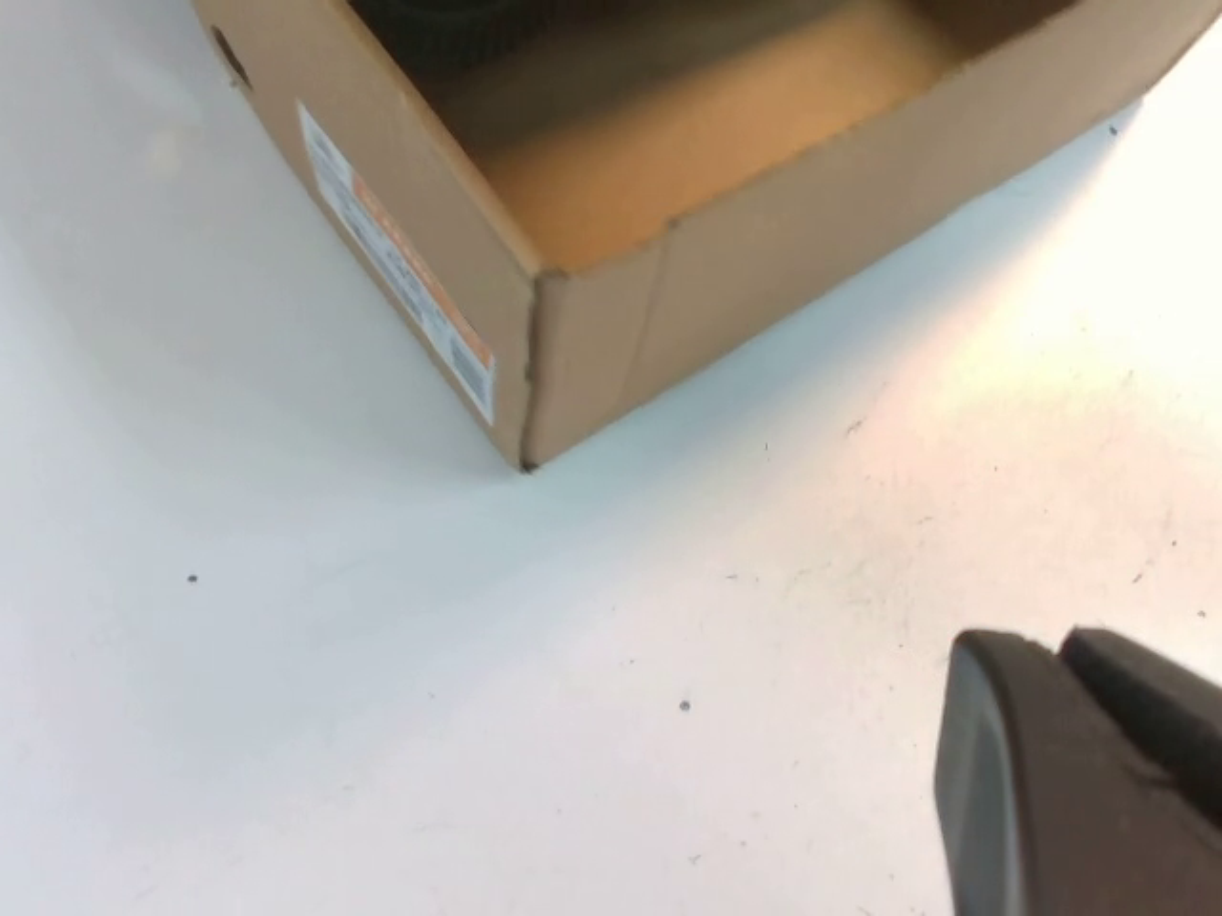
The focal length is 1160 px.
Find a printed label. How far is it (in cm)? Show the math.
Position in the image: (358, 208)
Opposite edges: (303, 133), (494, 393)
Apparent size = sqrt((494 - 303)^2 + (393 - 133)^2) = 323 px
Physical size ≈ 10.2 cm
Distance = focal length * physical size / apparent size = 1160 * 10.2 / 323 = 36.6 cm
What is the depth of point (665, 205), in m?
0.42
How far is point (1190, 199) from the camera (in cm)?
46.9
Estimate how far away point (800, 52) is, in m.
0.46
